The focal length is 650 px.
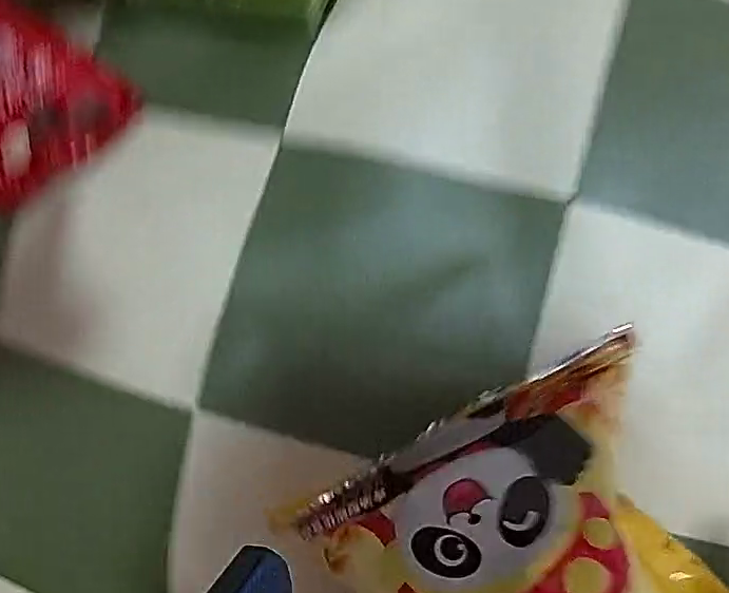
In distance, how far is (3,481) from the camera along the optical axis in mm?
169

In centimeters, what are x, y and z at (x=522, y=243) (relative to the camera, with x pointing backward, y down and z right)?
(-14.8, -1.3, 3.7)

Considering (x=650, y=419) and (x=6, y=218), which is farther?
(x=6, y=218)

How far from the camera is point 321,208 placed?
0.524 ft

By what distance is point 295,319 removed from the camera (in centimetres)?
15.6

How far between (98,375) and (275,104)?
0.279 feet

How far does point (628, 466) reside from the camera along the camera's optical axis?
0.131m

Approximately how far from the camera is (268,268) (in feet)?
0.527

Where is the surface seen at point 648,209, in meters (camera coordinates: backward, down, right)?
(-0.146, -0.022, 0.068)

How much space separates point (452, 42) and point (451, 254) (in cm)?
5.8

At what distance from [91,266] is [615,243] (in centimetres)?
14.1

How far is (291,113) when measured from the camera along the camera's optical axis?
166 millimetres

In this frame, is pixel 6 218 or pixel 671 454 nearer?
pixel 671 454

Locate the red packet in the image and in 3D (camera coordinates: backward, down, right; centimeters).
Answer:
(34,109), at (-17.5, -5.8, -10.5)

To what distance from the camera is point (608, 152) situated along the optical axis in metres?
0.150

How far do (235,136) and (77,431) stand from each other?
89 mm

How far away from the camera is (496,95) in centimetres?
15.7
